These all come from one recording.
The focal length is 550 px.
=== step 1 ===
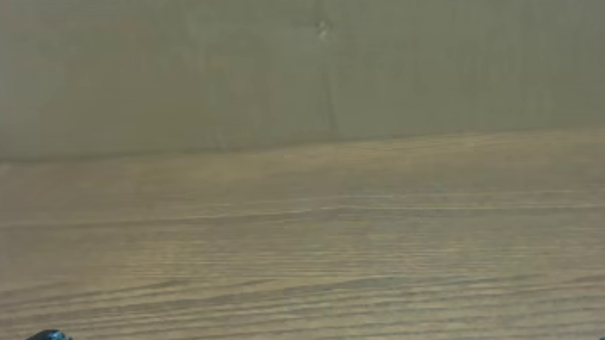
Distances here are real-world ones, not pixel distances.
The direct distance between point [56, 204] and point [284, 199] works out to 261 mm.
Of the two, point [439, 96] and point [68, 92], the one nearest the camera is point [439, 96].
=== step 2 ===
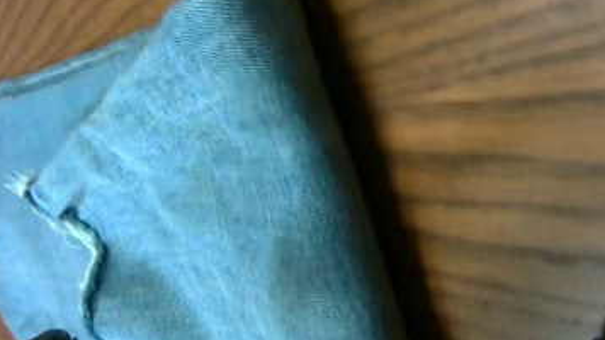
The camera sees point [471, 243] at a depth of 109 mm.
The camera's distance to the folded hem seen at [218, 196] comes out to 145 mm.
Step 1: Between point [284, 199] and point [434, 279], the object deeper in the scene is point [284, 199].
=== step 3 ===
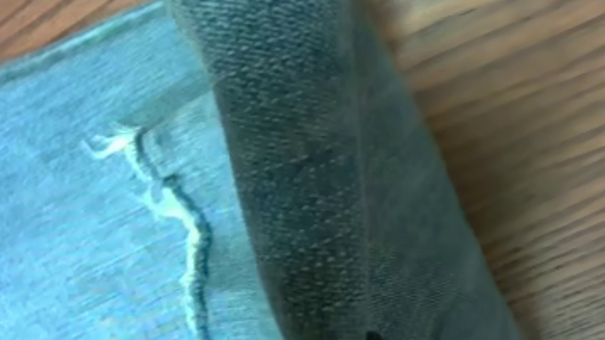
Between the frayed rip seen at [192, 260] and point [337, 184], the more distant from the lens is the frayed rip seen at [192, 260].
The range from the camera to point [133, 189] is 202 mm.
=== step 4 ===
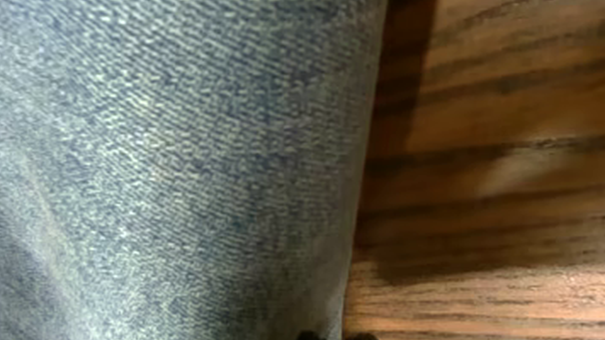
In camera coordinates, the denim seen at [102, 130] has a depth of 92 mm.
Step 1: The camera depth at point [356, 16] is 573 mm.
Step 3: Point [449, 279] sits 184 mm from the camera.
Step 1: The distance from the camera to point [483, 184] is 509 mm.
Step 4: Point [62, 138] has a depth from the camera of 100 mm.
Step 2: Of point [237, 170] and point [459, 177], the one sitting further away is point [237, 170].
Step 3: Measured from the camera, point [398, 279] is 188 mm away.
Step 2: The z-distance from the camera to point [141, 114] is 148 mm.
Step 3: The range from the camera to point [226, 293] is 205 mm.
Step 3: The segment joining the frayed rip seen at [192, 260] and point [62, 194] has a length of 54 mm.
